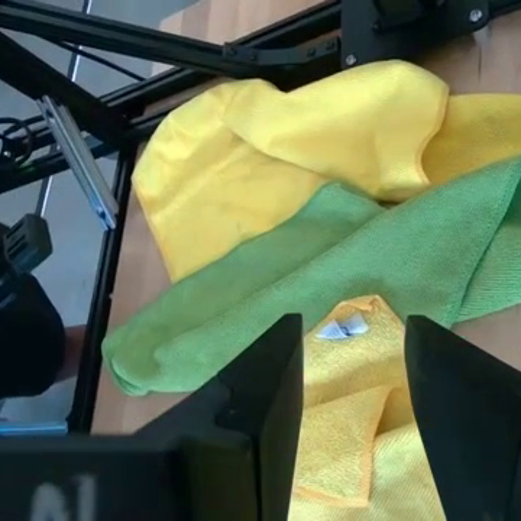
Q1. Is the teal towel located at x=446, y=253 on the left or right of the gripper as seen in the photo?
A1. right

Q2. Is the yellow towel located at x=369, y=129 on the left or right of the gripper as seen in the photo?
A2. right

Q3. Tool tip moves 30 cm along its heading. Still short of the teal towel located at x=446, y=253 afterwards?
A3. no

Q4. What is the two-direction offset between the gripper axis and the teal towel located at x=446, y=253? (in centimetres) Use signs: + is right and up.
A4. [7.4, -5.2]

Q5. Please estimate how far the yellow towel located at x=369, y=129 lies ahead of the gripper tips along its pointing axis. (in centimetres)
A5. 30.1

